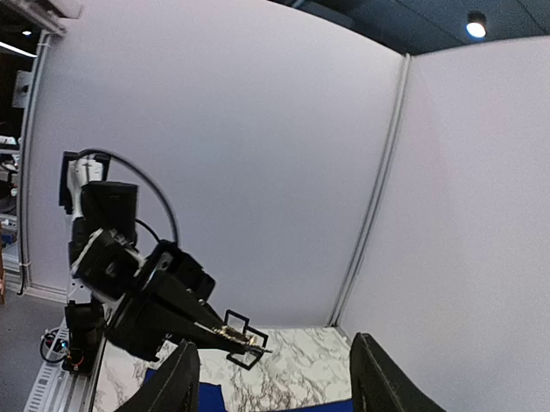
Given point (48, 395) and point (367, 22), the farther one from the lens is point (367, 22).
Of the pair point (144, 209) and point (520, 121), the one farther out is point (144, 209).
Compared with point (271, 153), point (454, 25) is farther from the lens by 1894 millimeters.
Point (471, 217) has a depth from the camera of 591 millimeters.
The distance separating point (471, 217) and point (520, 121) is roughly 246 millimeters.
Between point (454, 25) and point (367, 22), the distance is 1270 millimeters.
